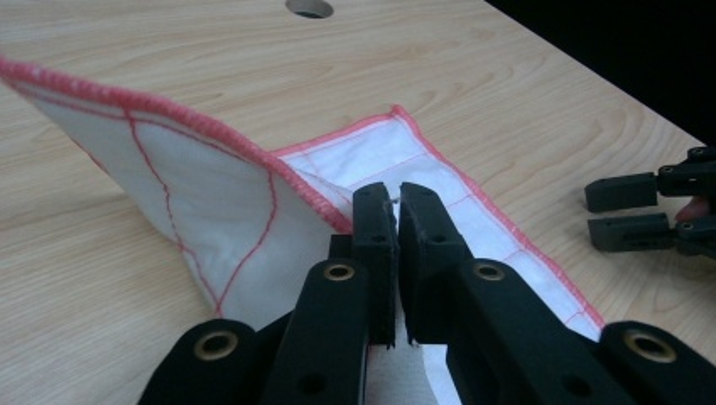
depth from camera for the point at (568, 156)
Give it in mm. It's about 301 mm away.
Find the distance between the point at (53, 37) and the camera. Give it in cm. Close to 27.0 cm.
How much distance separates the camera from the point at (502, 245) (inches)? Approximately 8.9 in.
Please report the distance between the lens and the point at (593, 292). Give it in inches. Roughly 8.6 in.
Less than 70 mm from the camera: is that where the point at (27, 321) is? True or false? False.
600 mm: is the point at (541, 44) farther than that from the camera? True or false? False.
